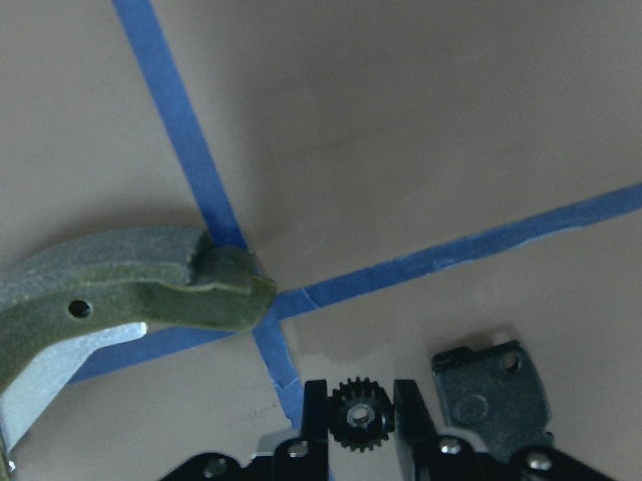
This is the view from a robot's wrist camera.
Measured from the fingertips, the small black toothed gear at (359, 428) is 0.009 m away.
